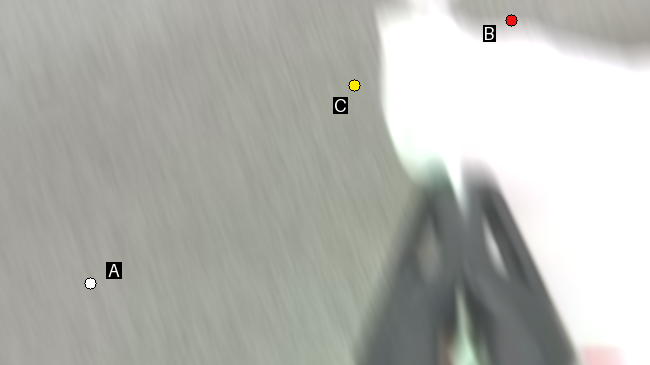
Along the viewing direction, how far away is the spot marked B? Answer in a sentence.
It's 6.9 in away.
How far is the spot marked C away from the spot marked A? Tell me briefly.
Roughly 3.9 in.
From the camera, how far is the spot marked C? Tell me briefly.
Somewhere near 7.3 in.
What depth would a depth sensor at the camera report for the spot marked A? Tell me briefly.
7.9 in from the camera.
